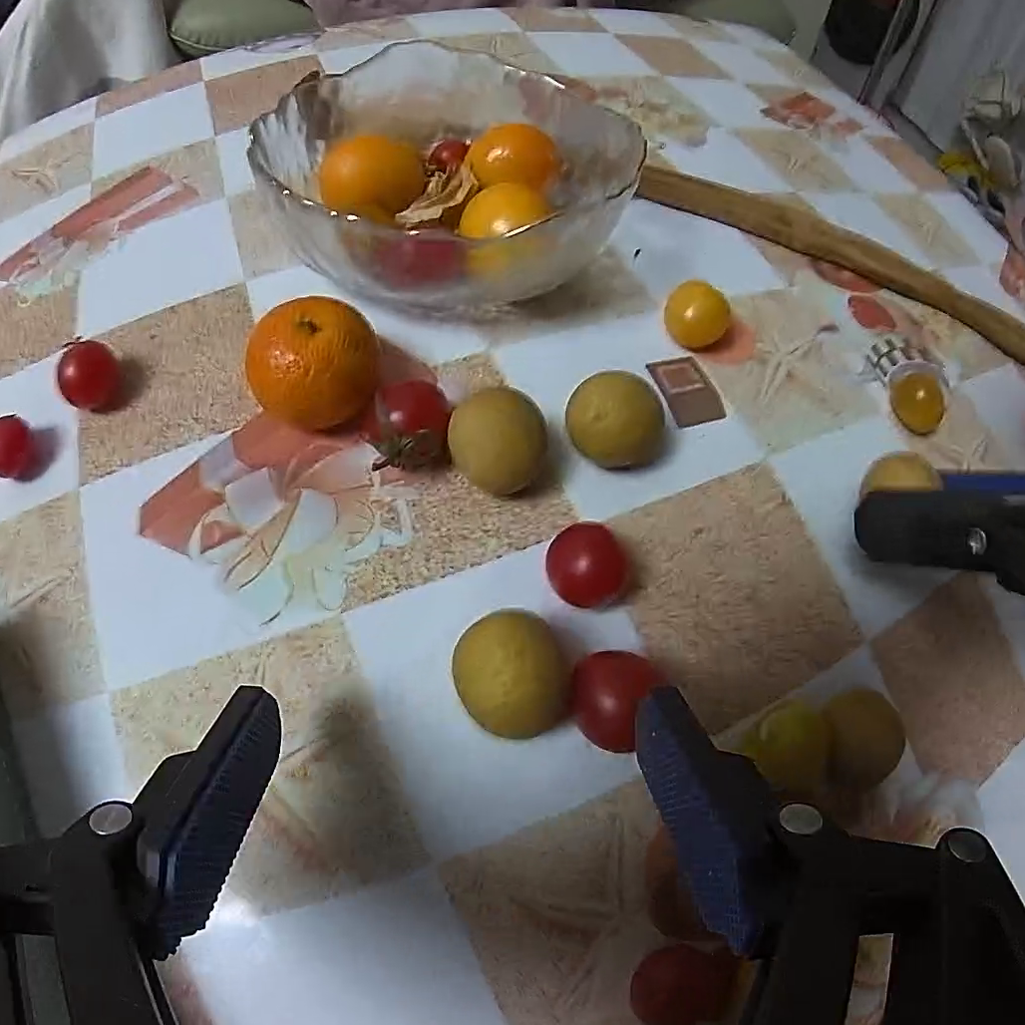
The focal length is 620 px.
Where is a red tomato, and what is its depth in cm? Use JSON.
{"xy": [610, 682], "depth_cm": 12.4}
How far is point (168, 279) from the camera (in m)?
0.196
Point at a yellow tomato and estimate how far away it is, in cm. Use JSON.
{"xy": [693, 313], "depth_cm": 17.6}
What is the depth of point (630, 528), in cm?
16.0
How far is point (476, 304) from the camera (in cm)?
17.8
